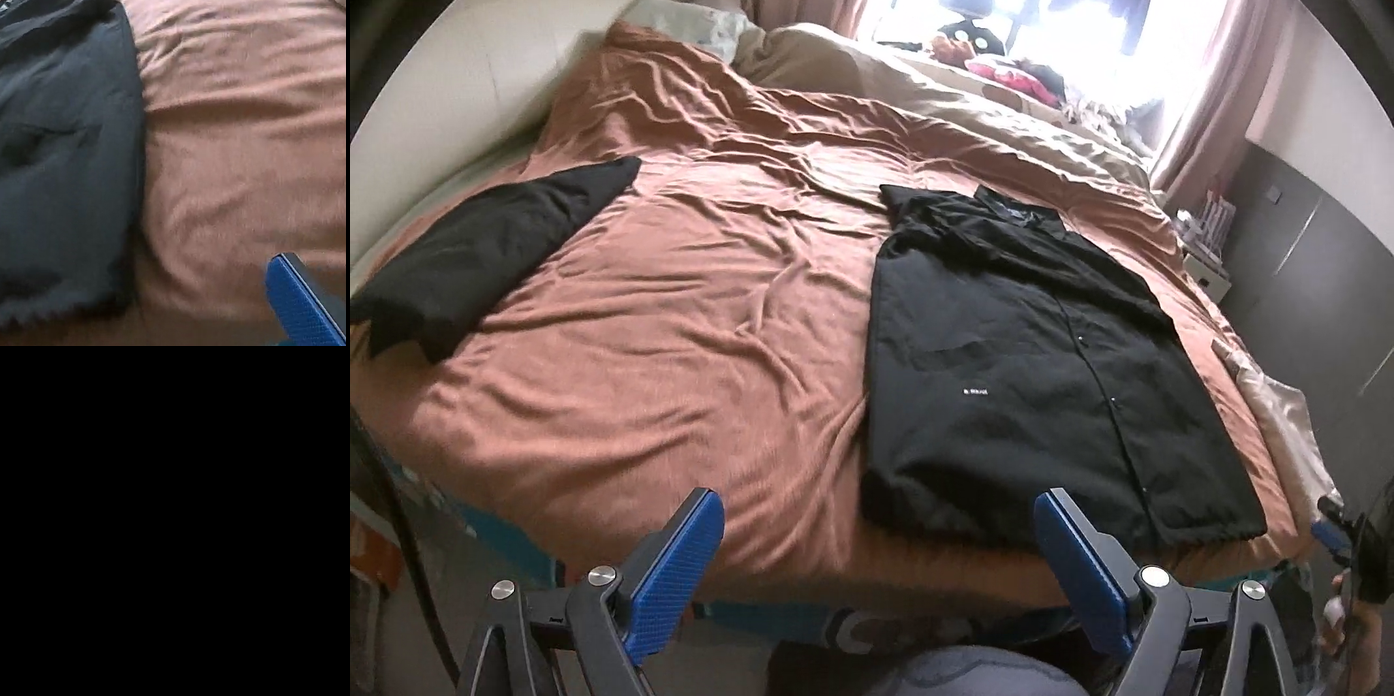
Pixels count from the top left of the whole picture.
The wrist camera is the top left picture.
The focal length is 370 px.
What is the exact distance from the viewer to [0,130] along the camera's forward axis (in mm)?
366

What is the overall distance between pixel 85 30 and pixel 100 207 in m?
0.299

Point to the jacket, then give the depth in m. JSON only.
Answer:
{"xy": [9, 153], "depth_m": 0.341}

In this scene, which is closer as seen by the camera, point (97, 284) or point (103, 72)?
point (97, 284)

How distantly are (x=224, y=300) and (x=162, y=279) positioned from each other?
0.142 ft

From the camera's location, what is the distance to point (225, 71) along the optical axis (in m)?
0.341

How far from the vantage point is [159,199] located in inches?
10.92

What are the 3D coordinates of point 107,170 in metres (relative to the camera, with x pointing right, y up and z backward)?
(-0.050, 0.002, -0.283)

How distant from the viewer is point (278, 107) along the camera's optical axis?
0.978 ft

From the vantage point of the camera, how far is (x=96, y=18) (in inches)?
18.44

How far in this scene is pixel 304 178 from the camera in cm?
25.7

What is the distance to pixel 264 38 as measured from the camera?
0.351 metres

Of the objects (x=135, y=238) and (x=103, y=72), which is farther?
(x=103, y=72)

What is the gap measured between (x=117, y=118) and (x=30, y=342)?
0.658 feet

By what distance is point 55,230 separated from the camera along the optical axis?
0.263m

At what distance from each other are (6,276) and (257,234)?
0.181 m

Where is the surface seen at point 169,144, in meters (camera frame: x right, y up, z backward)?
(-0.002, 0.024, -0.308)
